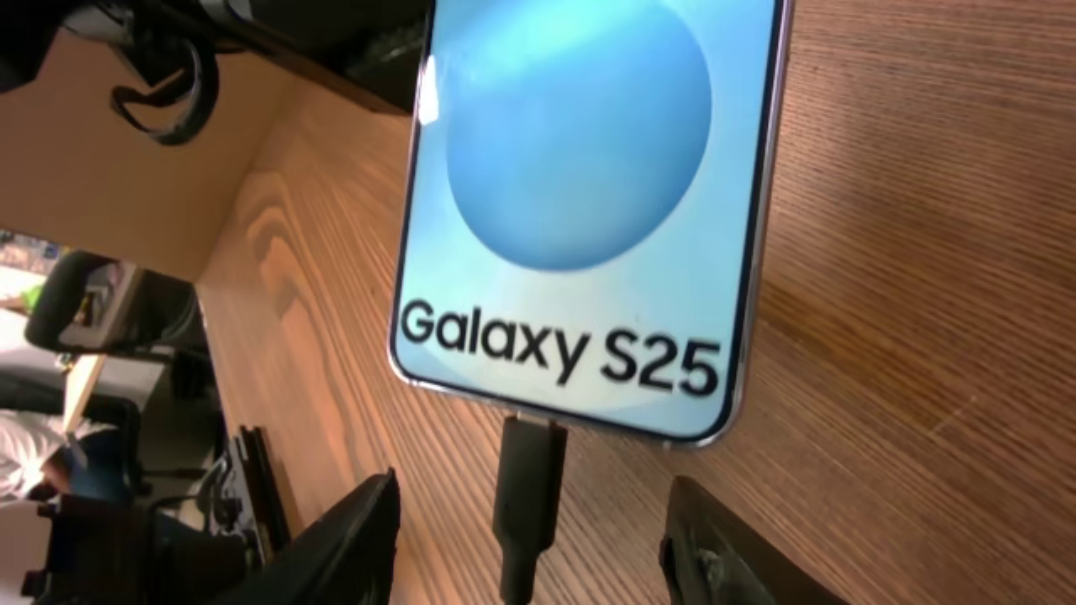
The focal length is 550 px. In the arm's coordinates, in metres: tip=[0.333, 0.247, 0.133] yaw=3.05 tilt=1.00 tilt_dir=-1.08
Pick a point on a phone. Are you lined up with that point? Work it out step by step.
Phone: at (599, 101)
Going straight down, the gripper lands at: (532, 501)
Gap right in the image ≈ 0.028 m
Gap up in the image ≈ 0.061 m
Image right, in the arm's axes = (cos(yaw), sin(yaw)) = (cos(3.05), sin(3.05)) = (-0.996, 0.091)
Image up, in the arm's axes = (-sin(yaw), cos(yaw)) = (-0.091, -0.996)
Move = gap right * image right + gap up * image up = 0.028 * (-0.996, 0.091) + 0.061 * (-0.091, -0.996) = (-0.033, -0.058) m
New position = tip + move = (0.333, 0.247) + (-0.033, -0.058) = (0.300, 0.189) m
Distance to move = sqrt((-0.033)^2 + (-0.058)^2) = 0.067 m
Lined up (within 0.02 m)? 0.067 >= 0.02, so no
